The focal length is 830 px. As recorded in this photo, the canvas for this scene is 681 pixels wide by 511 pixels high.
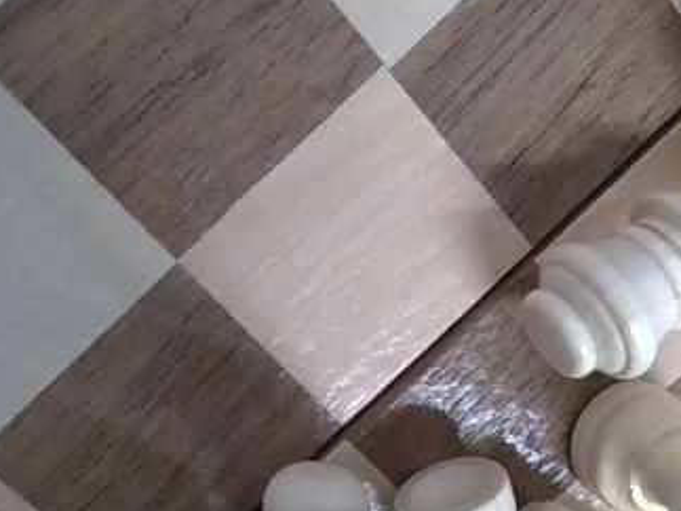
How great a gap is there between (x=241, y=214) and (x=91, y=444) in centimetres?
3.0

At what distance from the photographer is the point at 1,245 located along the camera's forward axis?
0.083 m

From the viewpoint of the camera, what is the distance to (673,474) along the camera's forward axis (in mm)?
92

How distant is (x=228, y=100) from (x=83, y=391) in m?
0.035

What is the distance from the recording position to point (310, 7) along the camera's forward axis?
0.285 feet

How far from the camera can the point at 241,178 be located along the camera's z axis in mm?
88

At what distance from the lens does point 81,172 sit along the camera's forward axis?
0.084m

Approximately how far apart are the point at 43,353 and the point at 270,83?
0.123 ft

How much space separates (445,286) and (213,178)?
0.030 meters

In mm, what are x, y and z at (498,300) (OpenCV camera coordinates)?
(19, 5, 100)

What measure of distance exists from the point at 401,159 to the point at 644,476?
46mm

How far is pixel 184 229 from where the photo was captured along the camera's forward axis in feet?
0.288

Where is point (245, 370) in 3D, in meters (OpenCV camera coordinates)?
(-0.011, 0.013, 0.093)

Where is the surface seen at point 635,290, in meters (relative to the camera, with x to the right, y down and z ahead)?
(0.030, 0.004, 0.085)

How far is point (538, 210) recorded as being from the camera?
9.9 centimetres

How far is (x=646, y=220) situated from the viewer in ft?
0.300

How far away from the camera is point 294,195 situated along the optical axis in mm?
90
